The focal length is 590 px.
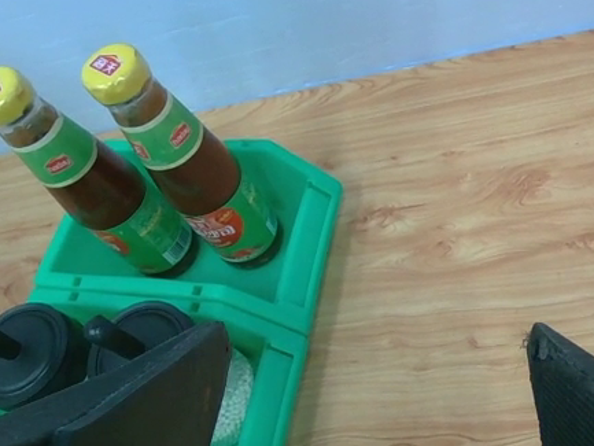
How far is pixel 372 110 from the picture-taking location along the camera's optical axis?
20.11 inches

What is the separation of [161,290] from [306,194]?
12.1cm

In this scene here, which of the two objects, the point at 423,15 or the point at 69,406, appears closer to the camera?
the point at 69,406

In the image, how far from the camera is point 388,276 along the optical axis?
16.81 inches

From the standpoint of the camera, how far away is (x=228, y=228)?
0.414 m

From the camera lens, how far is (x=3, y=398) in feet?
1.135

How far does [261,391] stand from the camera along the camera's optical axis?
37.0 cm

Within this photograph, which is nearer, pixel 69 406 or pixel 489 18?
pixel 69 406

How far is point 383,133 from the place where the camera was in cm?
49.5

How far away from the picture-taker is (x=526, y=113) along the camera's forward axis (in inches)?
18.05

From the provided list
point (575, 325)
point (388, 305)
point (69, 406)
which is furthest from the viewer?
point (388, 305)

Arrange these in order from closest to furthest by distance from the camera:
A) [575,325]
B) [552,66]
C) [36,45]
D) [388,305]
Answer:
[575,325]
[388,305]
[552,66]
[36,45]

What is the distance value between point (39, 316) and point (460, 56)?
380 mm

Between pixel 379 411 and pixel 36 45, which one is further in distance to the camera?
pixel 36 45

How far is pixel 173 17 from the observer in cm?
48.9

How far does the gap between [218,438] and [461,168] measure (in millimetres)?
264

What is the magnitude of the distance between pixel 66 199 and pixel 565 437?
35.6 cm

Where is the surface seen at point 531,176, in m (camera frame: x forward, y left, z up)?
(0.429, -0.178, 0.036)

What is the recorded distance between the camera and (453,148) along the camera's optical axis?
0.464m

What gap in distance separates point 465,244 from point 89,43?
34.0cm

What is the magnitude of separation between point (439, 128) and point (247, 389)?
0.255m

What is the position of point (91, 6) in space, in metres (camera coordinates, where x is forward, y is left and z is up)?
(0.484, 0.150, 0.162)

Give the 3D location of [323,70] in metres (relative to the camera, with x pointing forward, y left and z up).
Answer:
(0.530, -0.025, 0.133)
